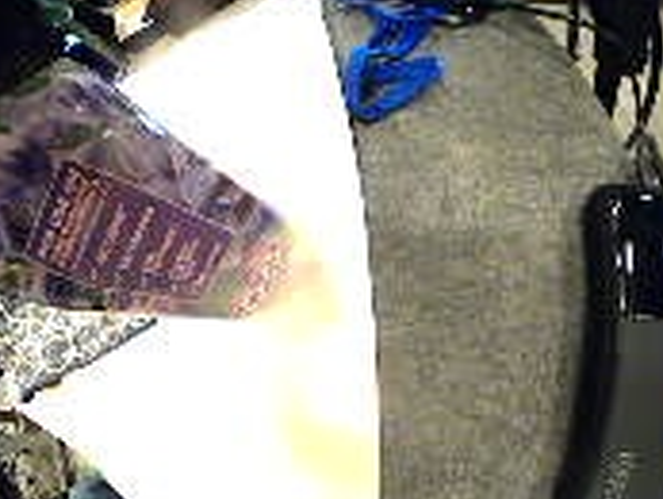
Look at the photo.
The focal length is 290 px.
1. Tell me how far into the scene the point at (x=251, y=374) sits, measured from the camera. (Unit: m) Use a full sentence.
The point at (x=251, y=374) appears at a camera distance of 0.142 metres.
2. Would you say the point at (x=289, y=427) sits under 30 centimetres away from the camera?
Yes
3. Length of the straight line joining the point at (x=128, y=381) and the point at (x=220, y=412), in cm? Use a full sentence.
Taking depth into account, the point at (x=128, y=381) and the point at (x=220, y=412) are 9.2 centimetres apart.
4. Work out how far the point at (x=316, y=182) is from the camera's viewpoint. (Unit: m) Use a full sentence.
Measured from the camera, the point at (x=316, y=182) is 0.154 metres away.
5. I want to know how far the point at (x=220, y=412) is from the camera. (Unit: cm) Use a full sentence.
In camera coordinates, the point at (x=220, y=412) has a depth of 14.3 centimetres.
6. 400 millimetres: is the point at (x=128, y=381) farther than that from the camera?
No
